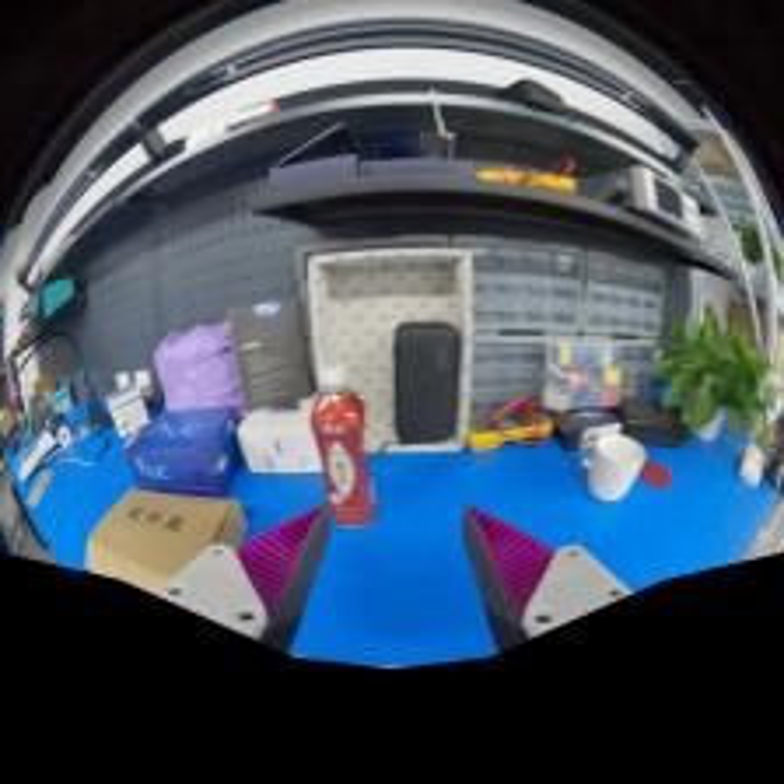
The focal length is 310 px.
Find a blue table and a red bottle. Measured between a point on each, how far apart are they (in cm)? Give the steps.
Blue table: pixel (421, 526), depth ~ 38.7 cm
Red bottle: pixel (341, 453), depth ~ 33.5 cm
Difference across the image ~ 15.0 cm
Depth difference = 38.7 - 33.5 = 5.2 cm
Distance = sqrt(difference across the image**2 + depth difference**2) = sqrt(15.0**2 + 5.2**2) = 15.9 cm
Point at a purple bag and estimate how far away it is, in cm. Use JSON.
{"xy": [197, 369], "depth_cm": 51.7}
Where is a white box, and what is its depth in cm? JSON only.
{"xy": [281, 439], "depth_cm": 48.7}
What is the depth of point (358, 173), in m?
0.406
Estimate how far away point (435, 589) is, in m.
0.288
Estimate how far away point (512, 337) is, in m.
0.564
